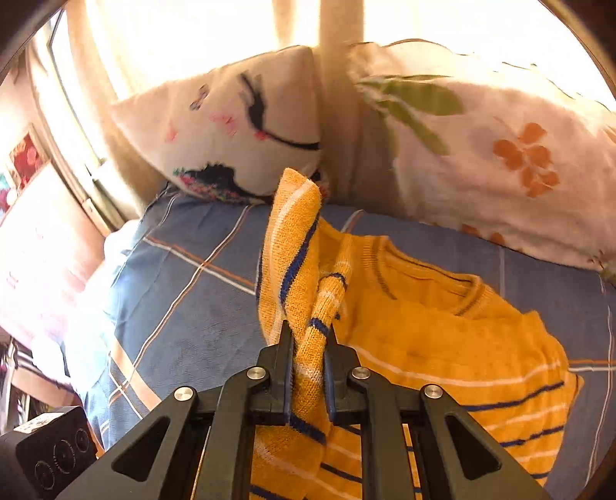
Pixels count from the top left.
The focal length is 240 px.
<question>Quick one: depth of the surface at (213, 375)?</question>
<answer>20.6 cm.</answer>
<question>Quick one: depth of the surface at (142, 236)?</question>
<answer>40.7 cm.</answer>
<question>Quick one: depth of the surface at (278, 218)?</question>
<answer>11.5 cm.</answer>
<question>Quick one: depth of the surface at (444, 140)?</question>
<answer>18.8 cm.</answer>
<question>Quick one: depth of the surface at (188, 85)?</question>
<answer>18.8 cm.</answer>
<question>Quick one: depth of the surface at (217, 249)?</question>
<answer>33.3 cm.</answer>
<question>What is the true 3D distance from the surface at (217, 249) to the surface at (278, 218)?</question>
<answer>24.7 cm.</answer>
